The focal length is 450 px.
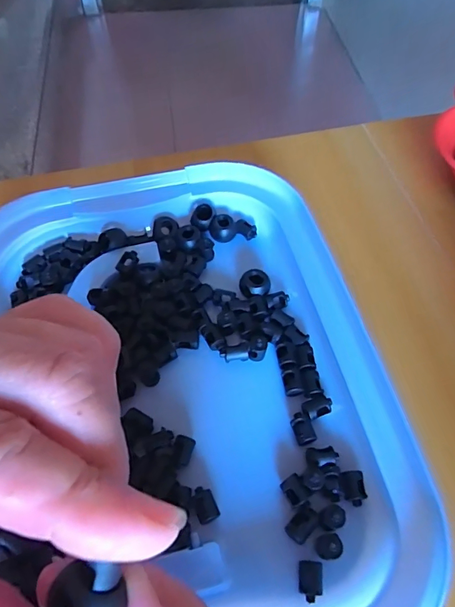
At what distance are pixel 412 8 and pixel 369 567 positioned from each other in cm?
167.1

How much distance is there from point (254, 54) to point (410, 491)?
5.390ft

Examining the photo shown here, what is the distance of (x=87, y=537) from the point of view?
9.1 cm

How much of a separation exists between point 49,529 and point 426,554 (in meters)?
0.150

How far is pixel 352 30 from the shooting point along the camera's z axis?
1500 millimetres

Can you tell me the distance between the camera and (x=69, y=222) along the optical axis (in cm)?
28.0

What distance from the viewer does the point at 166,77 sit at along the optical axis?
158.8cm

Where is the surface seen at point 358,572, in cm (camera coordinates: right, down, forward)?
(5.5, 11.3, 18.9)

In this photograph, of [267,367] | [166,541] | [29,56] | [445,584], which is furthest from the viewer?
[29,56]

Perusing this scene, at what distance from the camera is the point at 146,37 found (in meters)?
1.509

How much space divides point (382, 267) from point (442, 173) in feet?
0.296

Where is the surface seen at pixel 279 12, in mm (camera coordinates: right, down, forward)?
(173, -965, 1494)

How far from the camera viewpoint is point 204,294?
0.852ft

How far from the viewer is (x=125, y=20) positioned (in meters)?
1.467

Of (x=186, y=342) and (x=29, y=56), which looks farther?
(x=29, y=56)

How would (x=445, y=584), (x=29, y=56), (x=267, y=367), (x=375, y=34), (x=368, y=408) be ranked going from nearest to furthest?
(x=445, y=584)
(x=368, y=408)
(x=267, y=367)
(x=29, y=56)
(x=375, y=34)

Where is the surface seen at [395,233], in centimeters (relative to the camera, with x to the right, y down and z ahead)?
(11.5, -4.8, 30.7)

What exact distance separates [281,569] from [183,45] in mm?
1669

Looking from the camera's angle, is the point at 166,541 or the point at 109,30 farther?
the point at 109,30

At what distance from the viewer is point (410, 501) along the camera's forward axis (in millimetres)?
186

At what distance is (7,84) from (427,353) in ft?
3.607

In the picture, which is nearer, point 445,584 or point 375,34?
point 445,584

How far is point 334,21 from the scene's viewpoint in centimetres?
151.9
